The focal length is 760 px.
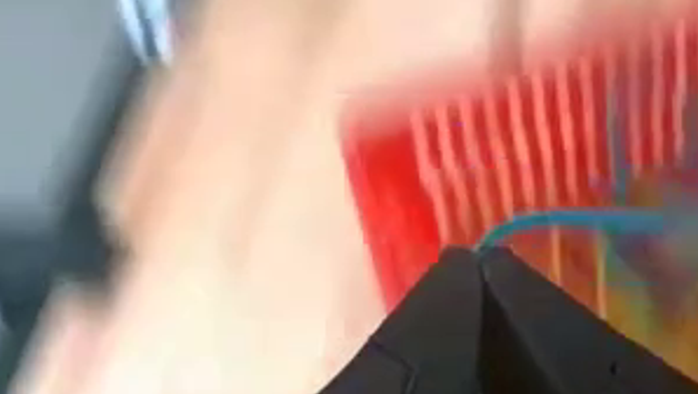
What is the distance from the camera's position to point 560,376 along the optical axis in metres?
0.069

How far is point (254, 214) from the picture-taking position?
0.878 ft

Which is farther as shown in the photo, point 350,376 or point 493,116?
point 493,116

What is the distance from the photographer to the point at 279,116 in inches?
11.31

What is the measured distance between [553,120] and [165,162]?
5.89 inches

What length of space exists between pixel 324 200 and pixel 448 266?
167 mm

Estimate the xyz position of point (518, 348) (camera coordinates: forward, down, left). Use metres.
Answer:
(0.079, 0.016, -0.018)

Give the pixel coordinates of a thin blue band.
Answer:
[577,228]

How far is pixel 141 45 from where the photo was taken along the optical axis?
0.324 meters

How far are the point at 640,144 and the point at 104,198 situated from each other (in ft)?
0.622

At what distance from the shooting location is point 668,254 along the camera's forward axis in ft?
0.694

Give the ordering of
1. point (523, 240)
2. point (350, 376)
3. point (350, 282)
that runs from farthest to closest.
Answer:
point (350, 282), point (523, 240), point (350, 376)

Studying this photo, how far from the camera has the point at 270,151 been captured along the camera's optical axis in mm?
280

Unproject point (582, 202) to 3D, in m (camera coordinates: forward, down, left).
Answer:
(0.226, 0.002, -0.071)

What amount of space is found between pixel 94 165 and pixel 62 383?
8.3 cm

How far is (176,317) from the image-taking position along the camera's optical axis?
256mm

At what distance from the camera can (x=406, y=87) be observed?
0.278m

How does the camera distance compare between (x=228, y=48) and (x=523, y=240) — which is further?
(x=228, y=48)
